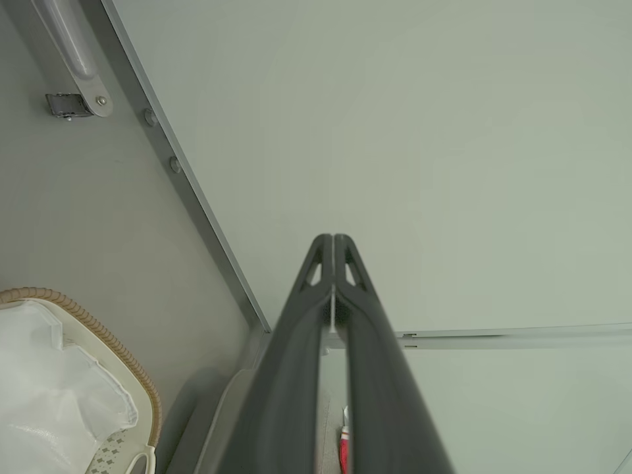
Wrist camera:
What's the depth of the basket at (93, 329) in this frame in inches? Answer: Approx. 14.7 inches
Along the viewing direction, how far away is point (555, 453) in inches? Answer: Approx. 44.0 inches
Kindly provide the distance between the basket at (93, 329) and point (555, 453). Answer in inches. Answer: Approx. 59.7 inches
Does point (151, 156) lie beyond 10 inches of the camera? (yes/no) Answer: Yes
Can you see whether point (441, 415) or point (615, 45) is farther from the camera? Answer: Point (441, 415)
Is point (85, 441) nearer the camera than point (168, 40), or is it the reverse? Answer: Point (85, 441)
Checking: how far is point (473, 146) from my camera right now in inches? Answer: Approx. 21.1 inches
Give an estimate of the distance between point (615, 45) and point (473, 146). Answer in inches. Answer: Approx. 8.9 inches
